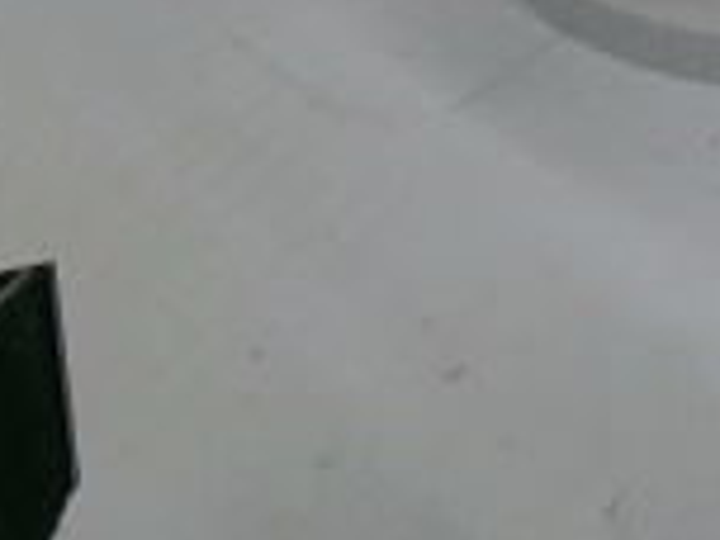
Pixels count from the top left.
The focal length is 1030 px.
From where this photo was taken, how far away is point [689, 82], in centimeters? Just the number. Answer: 25.7
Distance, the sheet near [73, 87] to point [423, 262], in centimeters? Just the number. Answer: 12.4
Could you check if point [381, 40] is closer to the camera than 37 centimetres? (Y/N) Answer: Y
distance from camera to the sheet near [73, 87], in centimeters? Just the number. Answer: 29.4
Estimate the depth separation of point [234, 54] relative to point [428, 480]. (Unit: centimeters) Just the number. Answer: 9.4
